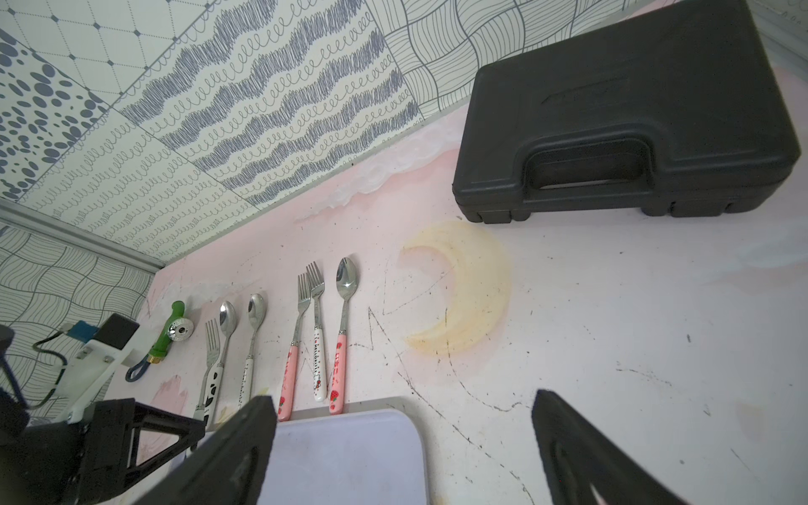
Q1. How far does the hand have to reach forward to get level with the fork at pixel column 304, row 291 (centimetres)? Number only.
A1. 29.2

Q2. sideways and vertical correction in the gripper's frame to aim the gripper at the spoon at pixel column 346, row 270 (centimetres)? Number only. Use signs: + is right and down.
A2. (-7.6, 11.0)

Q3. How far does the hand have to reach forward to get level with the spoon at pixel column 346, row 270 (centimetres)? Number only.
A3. 27.0

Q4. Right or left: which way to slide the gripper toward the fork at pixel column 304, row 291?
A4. left

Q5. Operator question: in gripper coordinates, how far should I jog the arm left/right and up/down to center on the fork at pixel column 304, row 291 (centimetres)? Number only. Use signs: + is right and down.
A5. (-14.8, 15.8)

